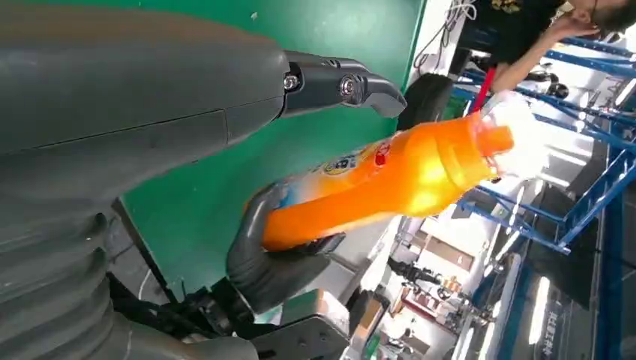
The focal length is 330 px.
distance from camera to the point at (271, 31): 372 millimeters.
distance from camera to the point at (357, 52): 604 millimeters.
est. distance the point at (357, 52) to the point at (271, 31): 273 millimeters.
